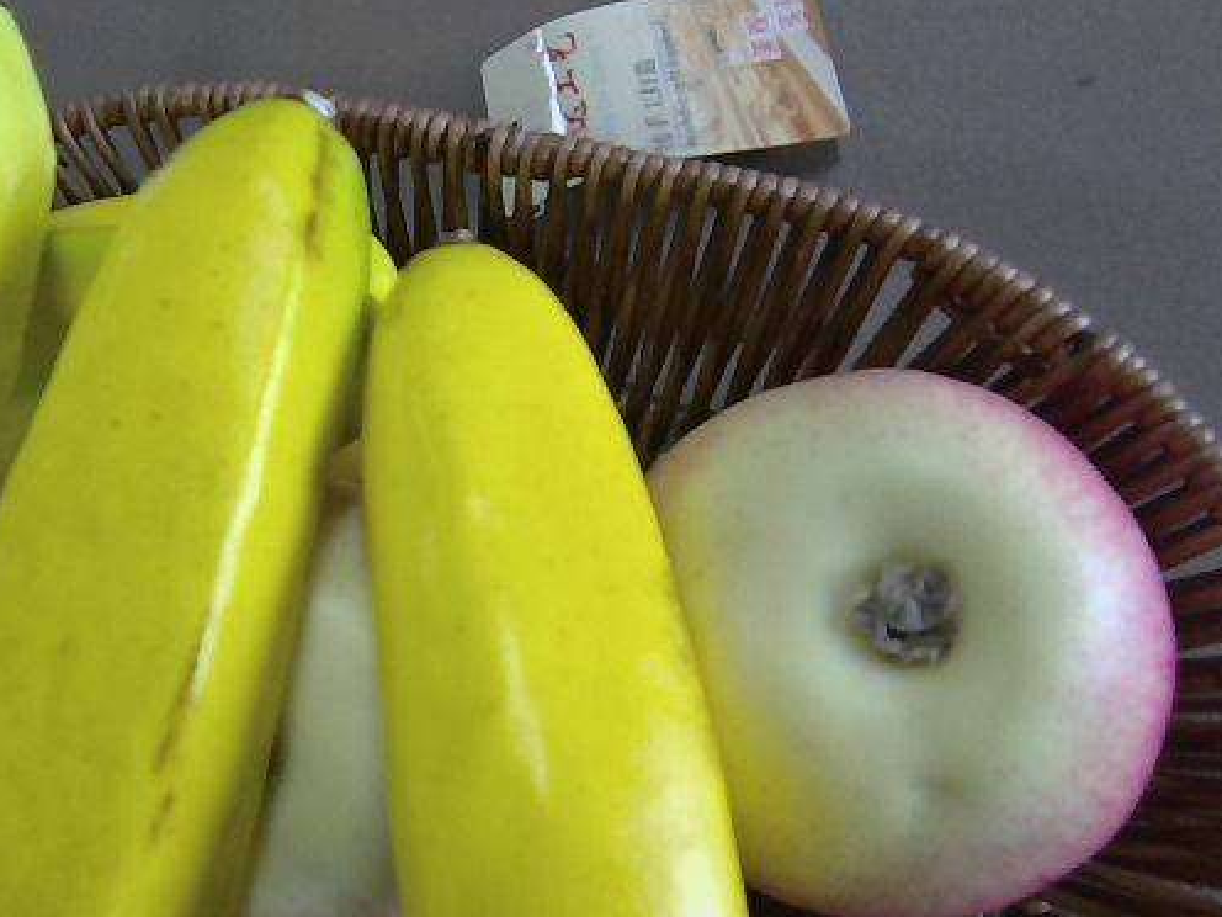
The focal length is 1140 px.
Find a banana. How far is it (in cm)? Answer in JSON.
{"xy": [575, 903], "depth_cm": 11.7}
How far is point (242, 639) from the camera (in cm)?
14.1
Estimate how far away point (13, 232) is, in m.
0.173
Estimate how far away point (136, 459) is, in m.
0.143
